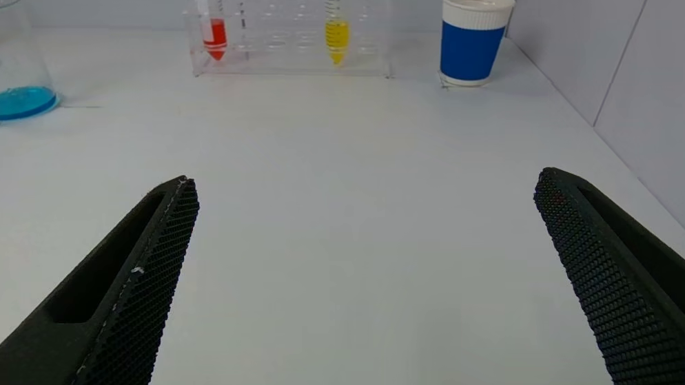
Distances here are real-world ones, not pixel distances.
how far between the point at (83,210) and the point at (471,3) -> approx. 45.2 centimetres
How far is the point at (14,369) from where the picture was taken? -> approx. 6.6 centimetres
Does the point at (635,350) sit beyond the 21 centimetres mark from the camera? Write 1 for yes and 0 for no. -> 0
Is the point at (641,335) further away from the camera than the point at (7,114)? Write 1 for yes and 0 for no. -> 0
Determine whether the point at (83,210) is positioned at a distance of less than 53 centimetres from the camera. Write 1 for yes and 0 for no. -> 1
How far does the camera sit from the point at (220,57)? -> approx. 54.5 centimetres
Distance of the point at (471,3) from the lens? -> approx. 52.0 centimetres
